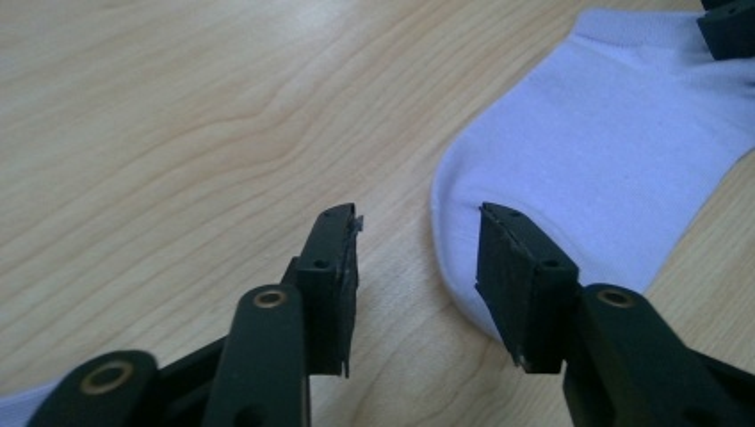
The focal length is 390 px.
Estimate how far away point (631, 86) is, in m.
0.167
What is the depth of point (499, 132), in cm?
15.6
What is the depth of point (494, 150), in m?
0.152
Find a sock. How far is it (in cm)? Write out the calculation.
Pixel: (608, 145)
Opposite edges: (499, 100), (677, 240)
Span in pixels = √((677 - 499)² + (240 - 100)²) = 226 px
Physical span ≈ 8.4 cm
Depth = focal length · physical span / span in pixels = 390 · 8.4 / 226 = 14.5 cm
